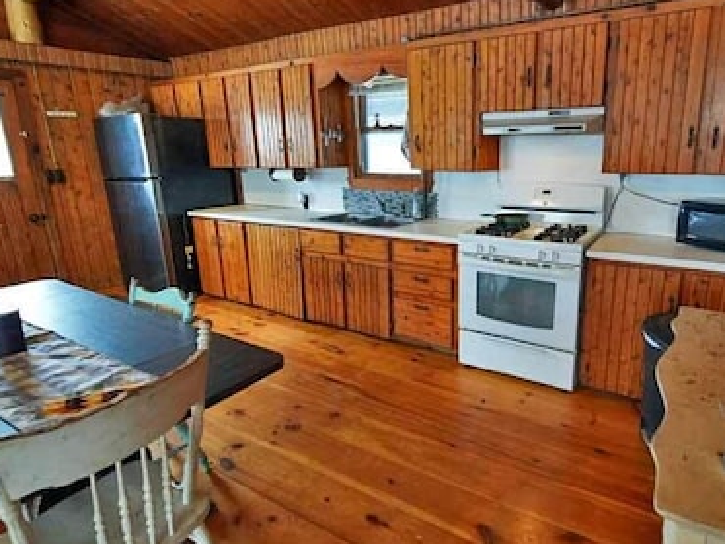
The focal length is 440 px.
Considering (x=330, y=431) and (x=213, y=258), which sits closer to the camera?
(x=330, y=431)

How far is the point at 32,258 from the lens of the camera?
468cm

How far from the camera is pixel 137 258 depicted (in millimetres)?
4950

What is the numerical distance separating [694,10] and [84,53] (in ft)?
16.8

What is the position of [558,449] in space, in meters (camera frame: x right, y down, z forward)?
(1.00, 0.88, 2.10)

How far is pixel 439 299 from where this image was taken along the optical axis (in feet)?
10.1

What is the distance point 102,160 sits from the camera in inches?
191

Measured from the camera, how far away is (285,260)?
402 centimetres

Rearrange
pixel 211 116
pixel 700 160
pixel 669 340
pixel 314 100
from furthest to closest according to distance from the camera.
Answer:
pixel 211 116
pixel 314 100
pixel 700 160
pixel 669 340

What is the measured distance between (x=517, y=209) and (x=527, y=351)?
1063mm

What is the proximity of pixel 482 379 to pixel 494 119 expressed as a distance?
1694 millimetres

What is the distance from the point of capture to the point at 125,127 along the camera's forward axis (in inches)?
174

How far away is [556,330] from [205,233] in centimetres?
353

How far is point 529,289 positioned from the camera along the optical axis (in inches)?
100

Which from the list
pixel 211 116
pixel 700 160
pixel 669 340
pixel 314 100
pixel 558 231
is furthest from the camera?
pixel 211 116

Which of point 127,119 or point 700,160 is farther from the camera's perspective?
point 127,119

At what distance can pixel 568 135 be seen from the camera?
8.92ft

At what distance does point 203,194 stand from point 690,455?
15.5ft

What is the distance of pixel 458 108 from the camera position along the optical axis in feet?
9.43

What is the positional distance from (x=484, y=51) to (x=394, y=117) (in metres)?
1.10

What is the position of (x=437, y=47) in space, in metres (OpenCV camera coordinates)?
(0.54, -1.53, 2.88)

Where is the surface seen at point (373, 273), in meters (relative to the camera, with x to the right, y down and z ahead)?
(0.13, 0.00, 3.40)

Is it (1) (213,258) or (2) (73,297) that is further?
(1) (213,258)
